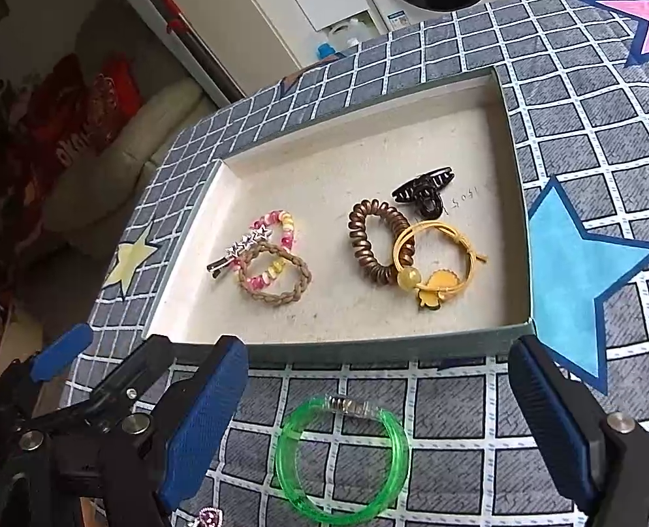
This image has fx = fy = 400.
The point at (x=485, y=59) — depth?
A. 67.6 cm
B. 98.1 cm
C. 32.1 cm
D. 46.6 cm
C. 32.1 cm

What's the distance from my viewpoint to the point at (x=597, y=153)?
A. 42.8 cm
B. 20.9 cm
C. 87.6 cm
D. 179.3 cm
B. 20.9 cm

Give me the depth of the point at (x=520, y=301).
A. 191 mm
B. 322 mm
A. 191 mm

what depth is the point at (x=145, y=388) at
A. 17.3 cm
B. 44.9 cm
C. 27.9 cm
A. 17.3 cm

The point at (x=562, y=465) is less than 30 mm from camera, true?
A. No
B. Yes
A. No

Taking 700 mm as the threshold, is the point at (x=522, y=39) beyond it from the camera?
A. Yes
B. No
B. No

